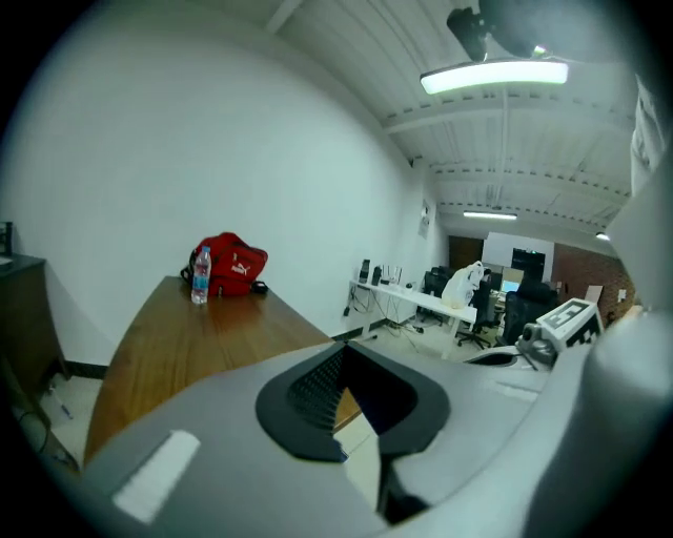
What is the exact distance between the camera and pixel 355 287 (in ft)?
5.532

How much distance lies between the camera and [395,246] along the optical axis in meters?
2.220

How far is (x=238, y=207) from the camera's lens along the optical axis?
819 millimetres

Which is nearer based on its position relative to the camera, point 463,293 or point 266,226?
point 266,226

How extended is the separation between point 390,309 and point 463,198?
10.476 feet

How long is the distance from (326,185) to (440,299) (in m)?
1.507

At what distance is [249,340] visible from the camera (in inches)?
15.16

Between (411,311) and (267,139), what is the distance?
10.699 feet

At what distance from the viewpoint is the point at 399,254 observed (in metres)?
2.317

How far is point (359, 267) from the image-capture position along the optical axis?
5.618 feet

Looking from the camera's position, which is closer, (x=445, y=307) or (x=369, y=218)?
(x=445, y=307)

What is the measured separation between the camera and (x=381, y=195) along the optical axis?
1.766m

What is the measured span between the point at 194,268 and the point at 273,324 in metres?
0.513

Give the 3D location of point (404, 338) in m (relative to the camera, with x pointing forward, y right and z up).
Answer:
(2.079, 0.921, -1.028)

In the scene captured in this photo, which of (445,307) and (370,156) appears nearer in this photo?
(445,307)

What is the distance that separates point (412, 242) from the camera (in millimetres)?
2215

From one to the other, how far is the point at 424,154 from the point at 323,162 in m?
2.002

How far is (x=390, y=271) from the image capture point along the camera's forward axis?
2.234 m

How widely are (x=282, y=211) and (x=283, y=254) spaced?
30.2 centimetres

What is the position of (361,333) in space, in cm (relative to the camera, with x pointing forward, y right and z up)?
(190.8, 26.5, -83.7)

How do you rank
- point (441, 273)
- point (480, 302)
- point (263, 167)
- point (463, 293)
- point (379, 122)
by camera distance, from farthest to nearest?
point (441, 273)
point (480, 302)
point (379, 122)
point (463, 293)
point (263, 167)

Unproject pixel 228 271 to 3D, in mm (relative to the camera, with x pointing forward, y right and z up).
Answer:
(655, -522, -19)

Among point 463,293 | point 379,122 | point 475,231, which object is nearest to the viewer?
point 463,293
